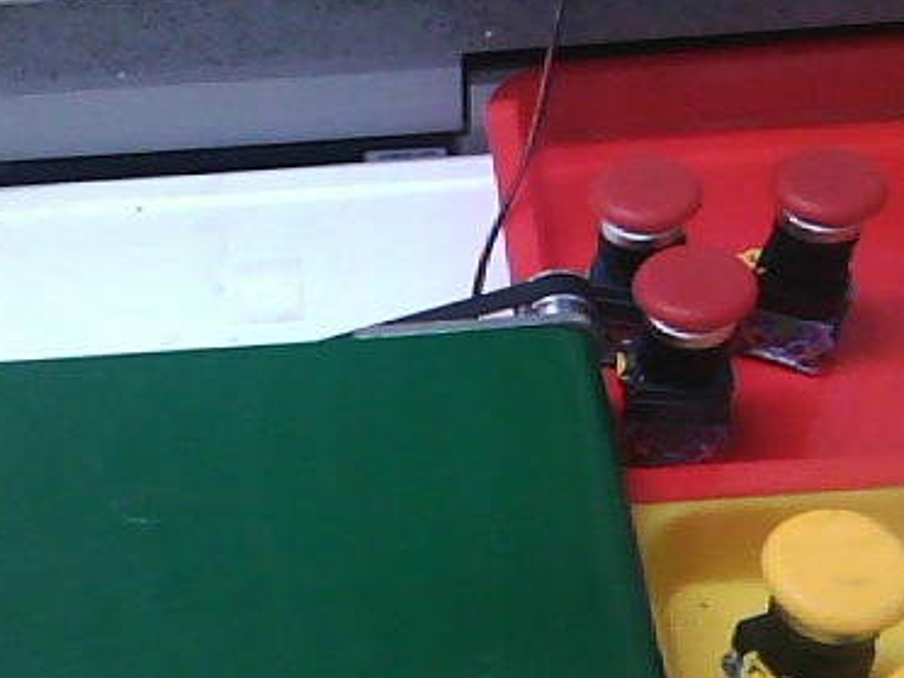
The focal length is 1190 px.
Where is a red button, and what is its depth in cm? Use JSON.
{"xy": [642, 193], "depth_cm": 41.1}
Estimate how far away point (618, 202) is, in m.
0.410
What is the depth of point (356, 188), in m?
0.555
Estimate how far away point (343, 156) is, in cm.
57.4
